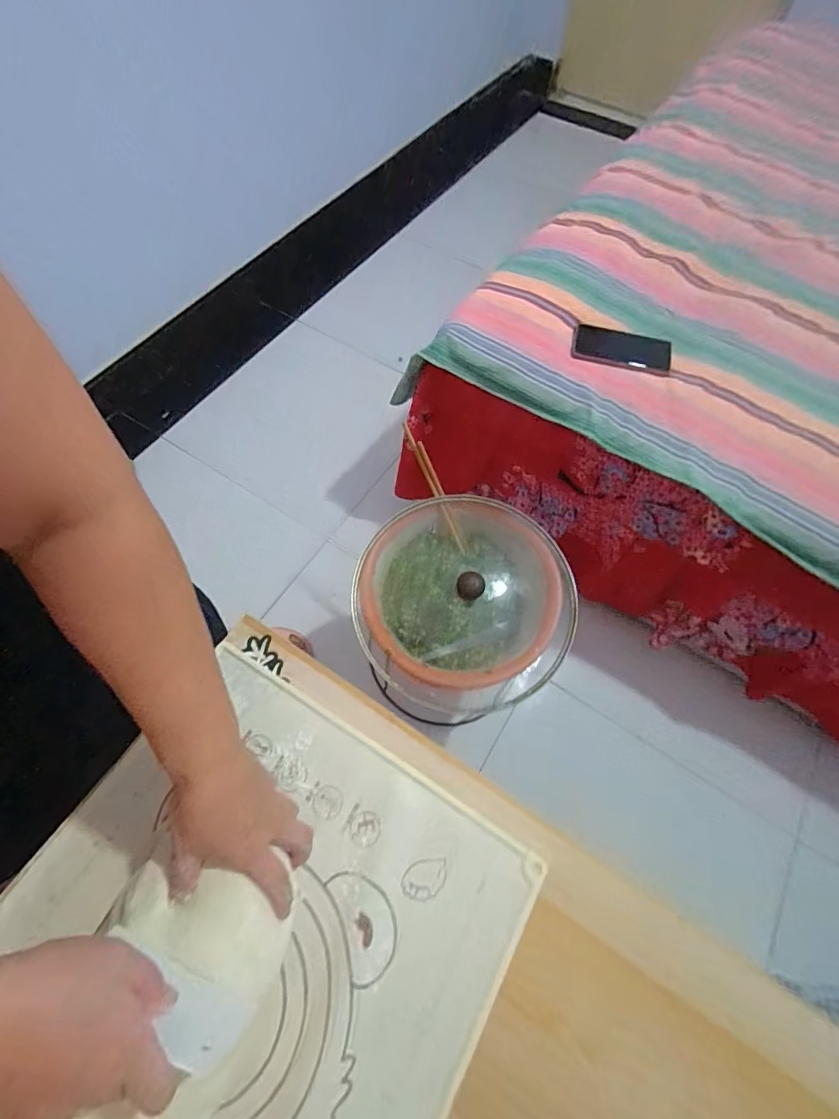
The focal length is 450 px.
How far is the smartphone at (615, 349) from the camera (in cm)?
75.9
